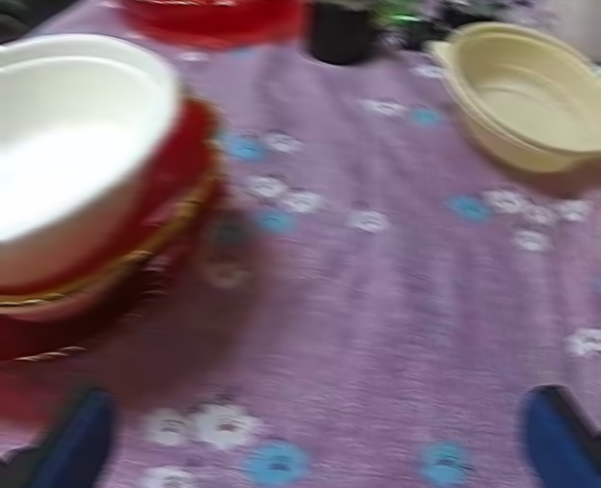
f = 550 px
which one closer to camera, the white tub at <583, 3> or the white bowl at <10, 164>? The white bowl.
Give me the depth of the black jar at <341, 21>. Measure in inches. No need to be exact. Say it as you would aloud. Seventeen inches.
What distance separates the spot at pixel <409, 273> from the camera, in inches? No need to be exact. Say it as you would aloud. Twelve inches.
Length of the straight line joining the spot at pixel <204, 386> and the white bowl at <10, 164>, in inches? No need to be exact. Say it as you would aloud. Six inches.
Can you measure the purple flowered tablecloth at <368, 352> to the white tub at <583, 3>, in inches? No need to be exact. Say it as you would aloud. Eighteen inches.
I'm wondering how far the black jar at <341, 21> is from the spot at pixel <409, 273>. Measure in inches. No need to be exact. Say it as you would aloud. Nine inches.
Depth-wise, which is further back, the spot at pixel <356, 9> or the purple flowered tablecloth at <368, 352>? The spot at pixel <356, 9>.
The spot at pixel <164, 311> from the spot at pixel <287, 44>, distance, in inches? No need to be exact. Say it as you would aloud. Twelve inches.
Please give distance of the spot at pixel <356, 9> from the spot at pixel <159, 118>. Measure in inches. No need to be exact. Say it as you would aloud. Eleven inches.
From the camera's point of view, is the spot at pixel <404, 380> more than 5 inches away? Yes.
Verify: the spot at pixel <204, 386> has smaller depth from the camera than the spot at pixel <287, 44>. Yes.
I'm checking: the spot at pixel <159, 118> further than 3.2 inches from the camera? Yes.
